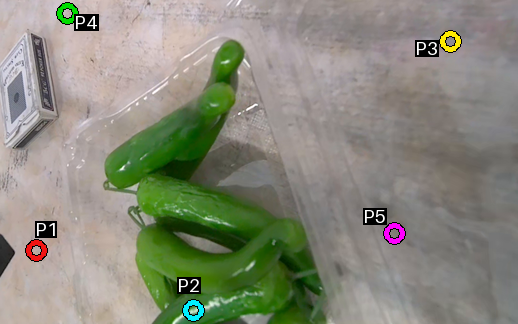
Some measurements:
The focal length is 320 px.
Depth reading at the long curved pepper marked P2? 5 inches
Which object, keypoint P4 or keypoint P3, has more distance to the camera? keypoint P4
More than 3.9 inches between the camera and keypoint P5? yes
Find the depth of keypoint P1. 10 inches
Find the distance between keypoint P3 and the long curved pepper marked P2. 6 inches
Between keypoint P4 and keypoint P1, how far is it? 8 inches
